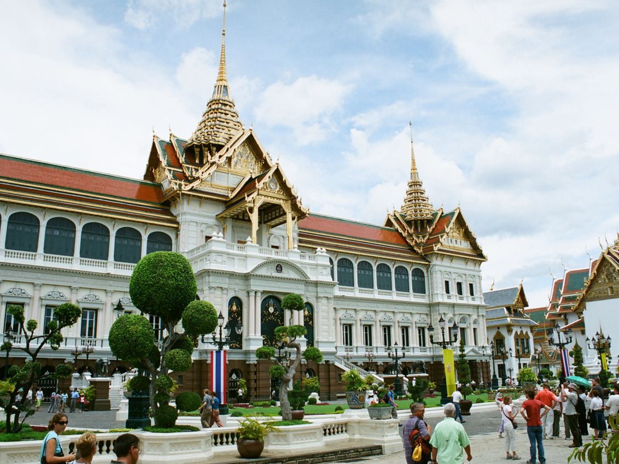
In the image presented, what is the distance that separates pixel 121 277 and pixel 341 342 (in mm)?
17199

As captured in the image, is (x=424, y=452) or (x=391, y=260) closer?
(x=424, y=452)

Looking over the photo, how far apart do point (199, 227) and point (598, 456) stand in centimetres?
3400

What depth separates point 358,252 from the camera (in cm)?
4531

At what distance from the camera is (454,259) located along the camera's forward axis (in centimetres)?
5137

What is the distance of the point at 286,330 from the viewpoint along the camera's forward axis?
20463mm

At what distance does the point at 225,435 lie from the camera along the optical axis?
14163 millimetres

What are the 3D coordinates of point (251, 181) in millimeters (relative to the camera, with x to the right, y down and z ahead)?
(-3752, -3242, 37197)

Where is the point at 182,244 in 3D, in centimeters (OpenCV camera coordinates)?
(-775, 74, 3540)

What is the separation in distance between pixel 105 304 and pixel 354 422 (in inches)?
826

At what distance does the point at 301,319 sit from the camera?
112 ft

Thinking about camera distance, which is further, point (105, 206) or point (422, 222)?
point (422, 222)

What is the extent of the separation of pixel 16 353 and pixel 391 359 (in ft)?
86.7

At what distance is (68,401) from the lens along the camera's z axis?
1033 inches

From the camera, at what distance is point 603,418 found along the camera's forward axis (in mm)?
14696

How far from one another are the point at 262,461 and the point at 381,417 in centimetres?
427

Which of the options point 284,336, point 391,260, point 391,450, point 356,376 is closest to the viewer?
point 391,450

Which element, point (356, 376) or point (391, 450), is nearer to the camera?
point (391, 450)

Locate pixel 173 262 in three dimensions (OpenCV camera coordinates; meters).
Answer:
(-3.90, 0.86, 16.60)

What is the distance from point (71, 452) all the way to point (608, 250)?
5510 centimetres

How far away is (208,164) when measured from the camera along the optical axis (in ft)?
124

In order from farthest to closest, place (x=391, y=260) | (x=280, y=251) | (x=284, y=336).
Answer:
(x=391, y=260) → (x=280, y=251) → (x=284, y=336)

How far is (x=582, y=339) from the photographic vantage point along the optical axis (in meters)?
58.2
